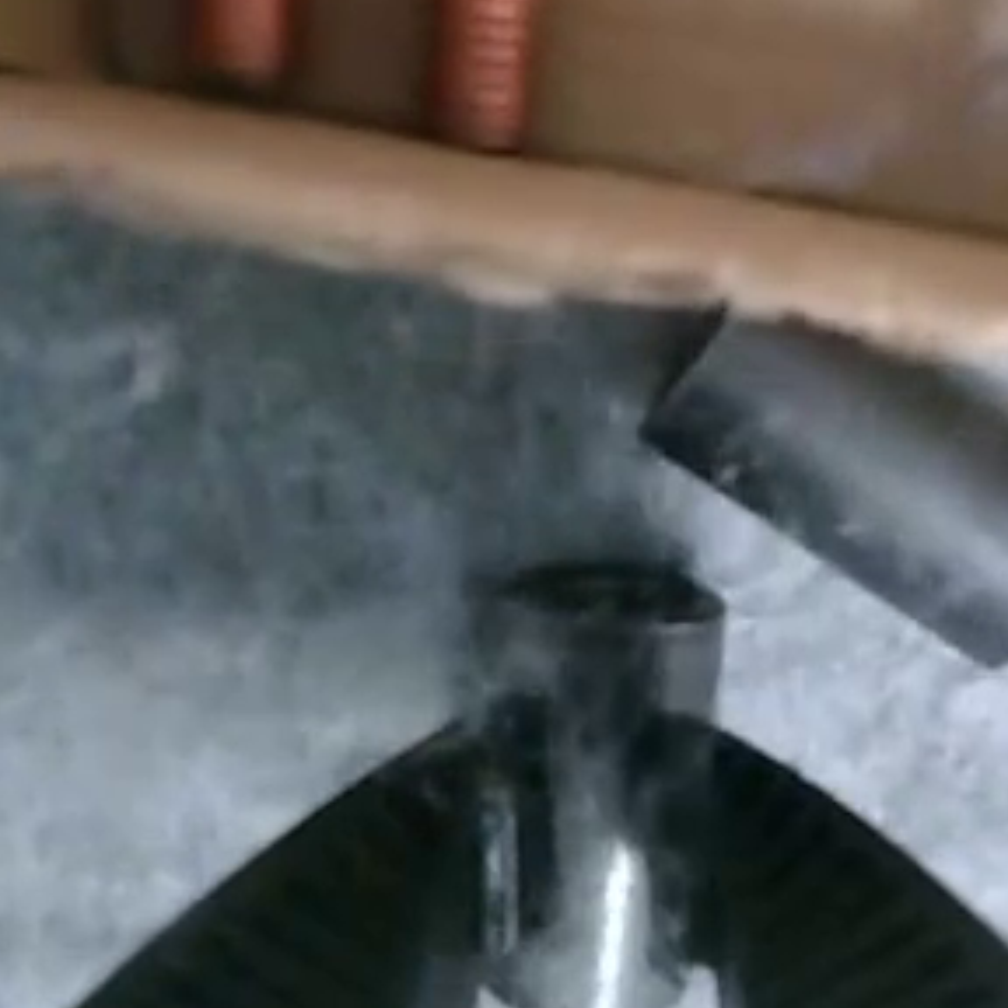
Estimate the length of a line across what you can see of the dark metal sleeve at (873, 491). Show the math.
Real size: about 1.6 cm
Endpoints: (828, 559), (951, 375)
Size in pixels = sqrt((951 - 828)^2 + (559 - 375)^2) = 221 px
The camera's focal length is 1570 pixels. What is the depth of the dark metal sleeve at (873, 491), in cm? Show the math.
Distance from the camera = focal length * real size / size in pixels = 1570 * 1.6 / 221 = 11.4 cm
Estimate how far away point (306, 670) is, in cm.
12.9
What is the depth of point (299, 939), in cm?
9.8
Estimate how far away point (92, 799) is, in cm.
13.1
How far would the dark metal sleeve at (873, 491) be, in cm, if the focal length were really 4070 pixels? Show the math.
Distance from the camera = focal length * real size / size in pixels = 4070 * 1.6 / 221 = 29.5 cm
